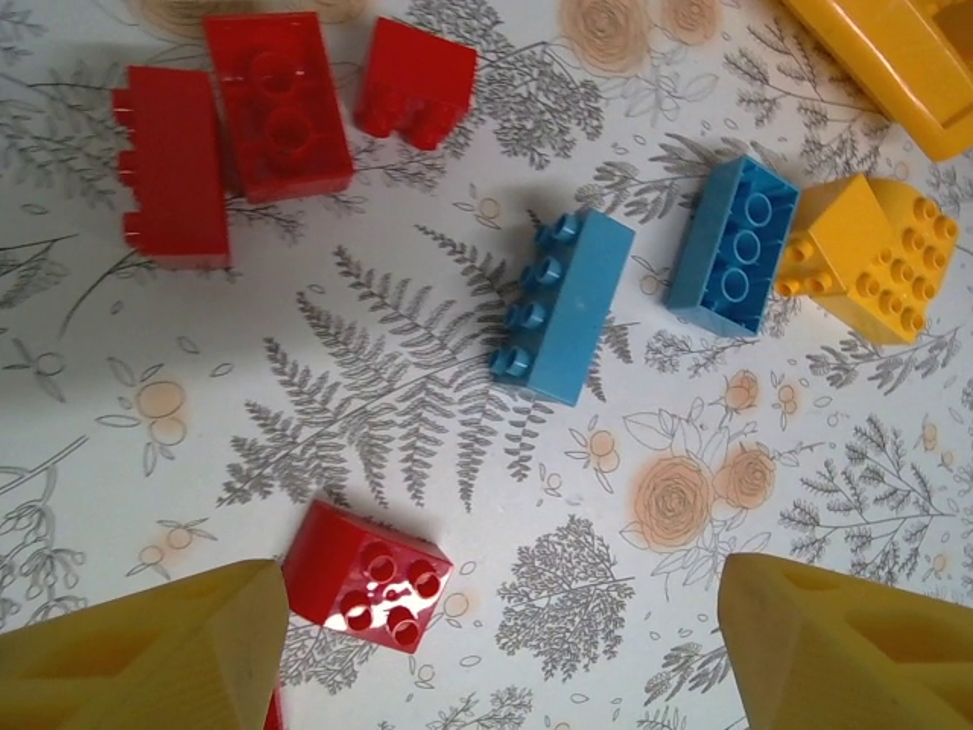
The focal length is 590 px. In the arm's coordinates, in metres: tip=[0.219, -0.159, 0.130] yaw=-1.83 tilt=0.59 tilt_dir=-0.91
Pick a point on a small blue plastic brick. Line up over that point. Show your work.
Small blue plastic brick: at (745, 213)
Going straight down, the gripper lands at: (373, 471)
Error right in the picture: about 0.141 m
Error up in the picture: about 0.092 m
Picture right, in the arm's axes = (cos(yaw), sin(yaw)) = (cos(-1.83), sin(-1.83)) = (-0.256, -0.967)
Picture up, in the arm's axes = (-sin(yaw), cos(yaw)) = (0.967, -0.256)
Move = error right * picture right + error up * picture up = 0.141 * (-0.256, -0.967) + 0.092 * (0.967, -0.256) = (0.053, -0.160) m
Goal = tip + move = (0.219, -0.159) + (0.053, -0.160) = (0.272, -0.319) m
Length of the move = sqrt(0.053^2 + (-0.160)^2) = 0.169 m
Already lined up (within 0.02 m)? 0.169 >= 0.02, so no
